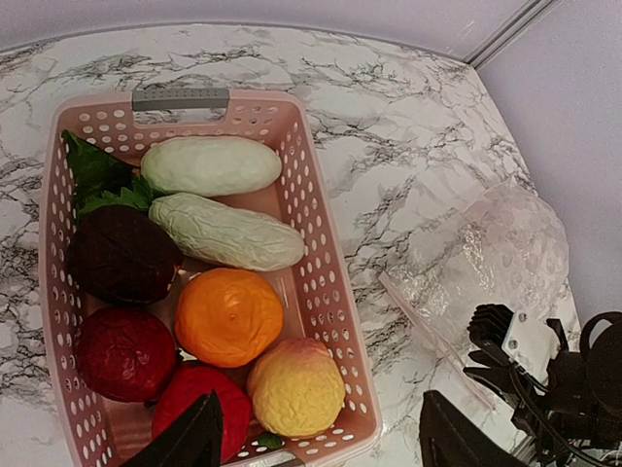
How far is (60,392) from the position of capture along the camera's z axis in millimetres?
137

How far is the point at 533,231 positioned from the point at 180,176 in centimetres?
57.8

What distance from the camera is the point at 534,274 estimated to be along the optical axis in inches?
18.93

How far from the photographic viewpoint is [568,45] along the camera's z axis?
45.3cm

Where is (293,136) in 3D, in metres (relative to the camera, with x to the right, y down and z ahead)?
(-0.021, -0.092, 0.281)

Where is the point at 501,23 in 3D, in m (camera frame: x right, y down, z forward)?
(0.402, -0.472, 0.532)

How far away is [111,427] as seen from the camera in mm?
200

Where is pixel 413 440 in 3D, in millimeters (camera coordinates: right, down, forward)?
(106, 219, 303)

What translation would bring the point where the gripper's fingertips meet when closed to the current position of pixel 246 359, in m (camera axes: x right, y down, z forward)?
(-0.051, 0.032, 0.127)

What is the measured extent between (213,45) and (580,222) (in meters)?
0.722

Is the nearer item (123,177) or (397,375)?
(123,177)

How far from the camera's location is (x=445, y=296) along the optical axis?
0.379 metres

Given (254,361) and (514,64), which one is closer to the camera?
(254,361)

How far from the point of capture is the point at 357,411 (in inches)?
9.00

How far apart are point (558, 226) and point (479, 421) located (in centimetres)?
44.4

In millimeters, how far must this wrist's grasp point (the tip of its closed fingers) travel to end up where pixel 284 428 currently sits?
136

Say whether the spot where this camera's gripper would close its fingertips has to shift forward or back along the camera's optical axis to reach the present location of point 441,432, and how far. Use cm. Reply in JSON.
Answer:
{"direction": "back", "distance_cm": 2.0}

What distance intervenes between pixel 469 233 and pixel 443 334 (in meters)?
0.155

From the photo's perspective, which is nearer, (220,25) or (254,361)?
(254,361)

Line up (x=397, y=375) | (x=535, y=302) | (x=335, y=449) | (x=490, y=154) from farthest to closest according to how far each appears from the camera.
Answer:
(x=490, y=154)
(x=535, y=302)
(x=397, y=375)
(x=335, y=449)

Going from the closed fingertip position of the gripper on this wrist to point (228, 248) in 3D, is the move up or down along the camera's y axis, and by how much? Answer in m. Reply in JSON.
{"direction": "up", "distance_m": 0.047}

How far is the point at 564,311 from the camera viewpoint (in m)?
0.503

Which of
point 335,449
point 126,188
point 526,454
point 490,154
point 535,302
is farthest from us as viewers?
point 490,154

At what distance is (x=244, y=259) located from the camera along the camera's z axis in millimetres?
247

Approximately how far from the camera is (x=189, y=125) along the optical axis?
260mm

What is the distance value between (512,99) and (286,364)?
0.724m

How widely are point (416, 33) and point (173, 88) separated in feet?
1.572
